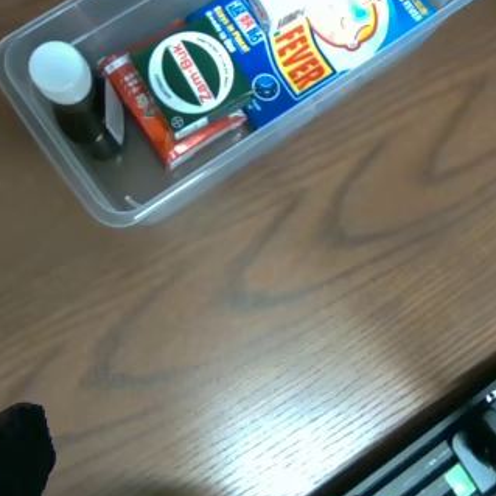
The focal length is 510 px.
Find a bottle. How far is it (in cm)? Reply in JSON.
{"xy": [89, 114], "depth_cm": 30.8}
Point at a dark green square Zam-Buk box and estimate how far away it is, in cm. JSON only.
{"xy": [199, 86], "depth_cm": 33.8}
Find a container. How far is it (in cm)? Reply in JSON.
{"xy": [129, 193], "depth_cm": 38.9}
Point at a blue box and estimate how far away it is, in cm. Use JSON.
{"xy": [293, 59], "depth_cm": 38.2}
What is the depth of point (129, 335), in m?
0.380
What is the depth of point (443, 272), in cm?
42.2
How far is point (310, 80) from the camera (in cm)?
38.4
